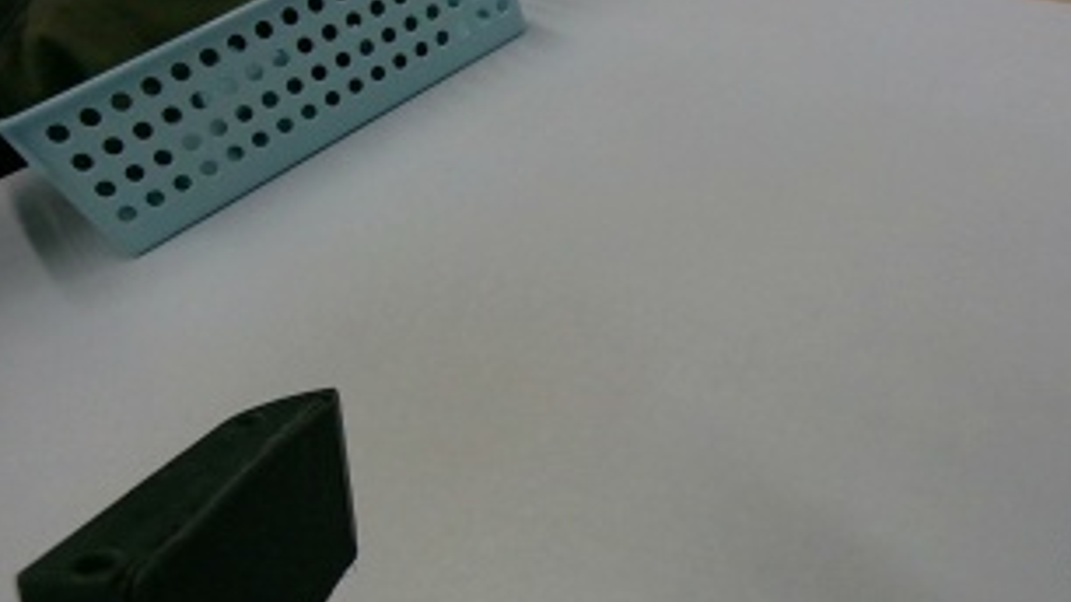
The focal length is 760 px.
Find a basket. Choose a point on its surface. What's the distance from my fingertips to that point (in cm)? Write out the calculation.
Where the fingertips would meet: at (702, 407), depth ≈ 11.2 cm
Basket: at (253, 85), depth ≈ 39.0 cm
Ahead = object depth − fingertip depth = 39.0 − 11.2 = 27.8 cm
Right of the fingertips ≈ -20.9 cm
Down from the fingertips ≈ -15.0 cm
Total distance = √(ahead² + right² + down²) = √(27.8² + (-20.9)² + (-15.0)²) = 37.9 cm
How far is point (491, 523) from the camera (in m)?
0.23
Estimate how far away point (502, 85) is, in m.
0.44
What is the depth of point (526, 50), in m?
0.46
